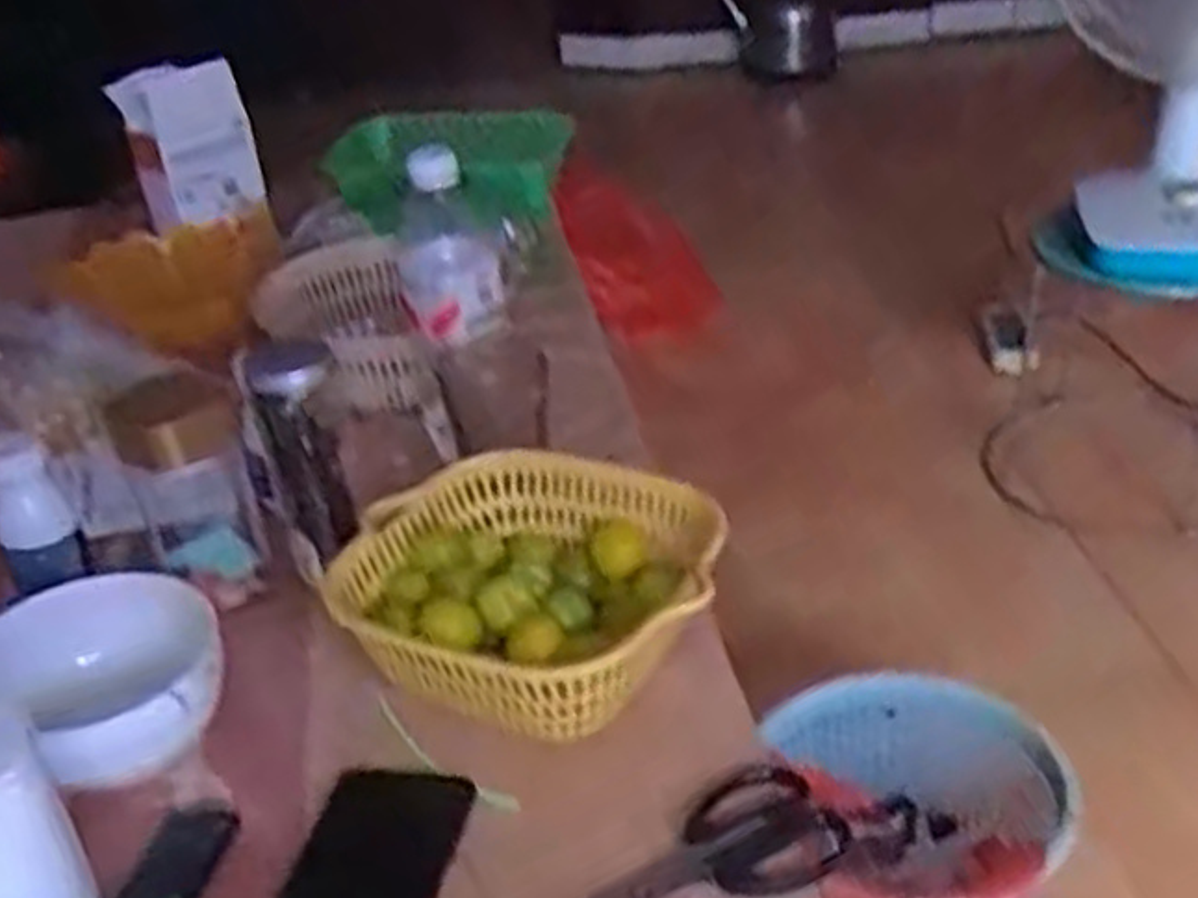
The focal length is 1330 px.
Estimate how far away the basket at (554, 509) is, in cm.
77.5
